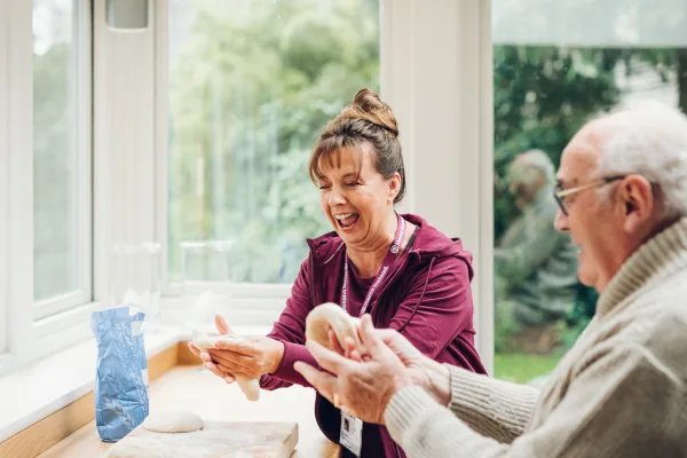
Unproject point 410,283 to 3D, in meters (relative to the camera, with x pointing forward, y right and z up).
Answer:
(1.80, 0.15, -0.12)

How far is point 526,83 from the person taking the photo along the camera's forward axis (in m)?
2.64

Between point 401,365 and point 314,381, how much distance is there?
0.15m

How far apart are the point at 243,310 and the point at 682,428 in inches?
81.5

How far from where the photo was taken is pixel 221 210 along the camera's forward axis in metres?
2.88

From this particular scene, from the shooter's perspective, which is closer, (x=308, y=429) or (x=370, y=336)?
(x=370, y=336)

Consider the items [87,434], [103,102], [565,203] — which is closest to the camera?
[565,203]

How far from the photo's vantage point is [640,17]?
2.60 meters

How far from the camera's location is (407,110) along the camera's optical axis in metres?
2.62

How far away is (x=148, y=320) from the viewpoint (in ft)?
8.49

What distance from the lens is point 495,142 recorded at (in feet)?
8.73

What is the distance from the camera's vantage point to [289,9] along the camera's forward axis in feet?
9.27

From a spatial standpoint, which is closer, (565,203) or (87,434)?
(565,203)

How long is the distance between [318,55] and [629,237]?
1.94m

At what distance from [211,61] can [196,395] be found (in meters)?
1.23

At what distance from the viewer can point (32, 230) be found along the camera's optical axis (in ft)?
7.16

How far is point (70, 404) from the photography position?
184 centimetres

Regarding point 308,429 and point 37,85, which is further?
point 37,85

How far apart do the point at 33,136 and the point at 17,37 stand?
0.34m

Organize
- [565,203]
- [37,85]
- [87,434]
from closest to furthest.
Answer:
[565,203] → [87,434] → [37,85]

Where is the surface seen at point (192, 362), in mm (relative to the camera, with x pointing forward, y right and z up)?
(2598, -480, -425)

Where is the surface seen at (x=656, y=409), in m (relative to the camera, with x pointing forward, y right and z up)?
(0.91, 0.35, -0.20)

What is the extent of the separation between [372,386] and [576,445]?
13.6 inches
